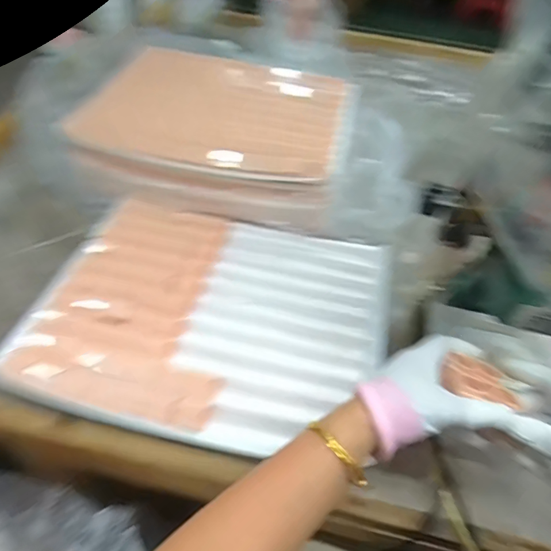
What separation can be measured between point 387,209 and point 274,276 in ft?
0.72

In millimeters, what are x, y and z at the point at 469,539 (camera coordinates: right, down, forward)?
(169, 231, 376)

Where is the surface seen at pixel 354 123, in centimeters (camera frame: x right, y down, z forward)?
(12.6, -24.1, 68.5)

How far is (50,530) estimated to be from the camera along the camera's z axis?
0.52 m

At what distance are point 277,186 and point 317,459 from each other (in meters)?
0.38

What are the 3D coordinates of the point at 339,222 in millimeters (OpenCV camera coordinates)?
(96, -79, 642)

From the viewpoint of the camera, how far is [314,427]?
0.33 meters

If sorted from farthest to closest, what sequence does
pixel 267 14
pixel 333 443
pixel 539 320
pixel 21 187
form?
pixel 267 14
pixel 21 187
pixel 539 320
pixel 333 443

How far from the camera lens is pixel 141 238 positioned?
0.56 meters

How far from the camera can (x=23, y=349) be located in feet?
1.45

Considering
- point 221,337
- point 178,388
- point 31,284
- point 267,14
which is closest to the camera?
point 178,388

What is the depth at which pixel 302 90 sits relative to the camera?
2.185ft

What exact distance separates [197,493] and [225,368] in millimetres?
128

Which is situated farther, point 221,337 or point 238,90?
point 238,90

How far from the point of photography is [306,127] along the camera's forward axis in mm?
630

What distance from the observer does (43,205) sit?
0.66 meters

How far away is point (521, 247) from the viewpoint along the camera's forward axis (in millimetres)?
352

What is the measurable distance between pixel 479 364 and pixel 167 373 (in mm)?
298

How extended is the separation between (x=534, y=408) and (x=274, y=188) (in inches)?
15.44

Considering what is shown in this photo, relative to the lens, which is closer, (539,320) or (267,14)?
(539,320)

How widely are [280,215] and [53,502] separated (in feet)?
1.56

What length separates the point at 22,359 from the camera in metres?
0.44

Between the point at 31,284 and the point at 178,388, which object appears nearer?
the point at 178,388
